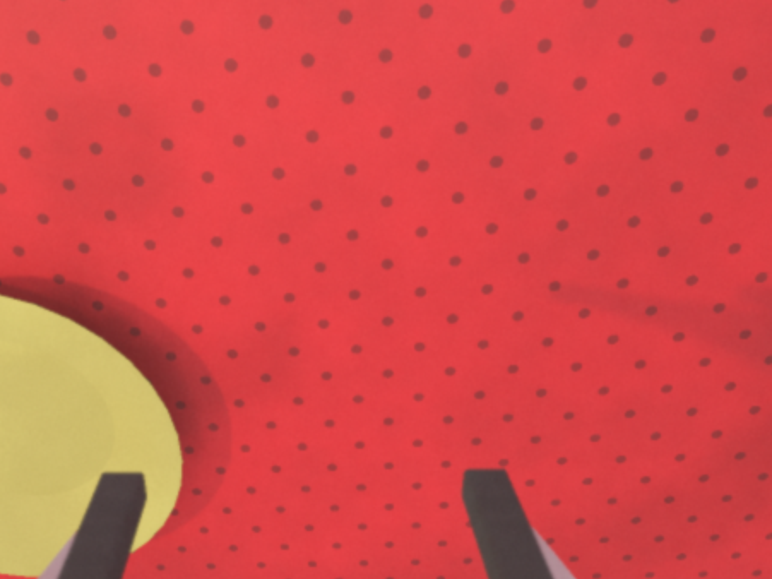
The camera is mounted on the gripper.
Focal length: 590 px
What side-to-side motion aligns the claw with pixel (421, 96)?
4.6 cm right.
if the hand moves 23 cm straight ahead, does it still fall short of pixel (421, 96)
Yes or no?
No.
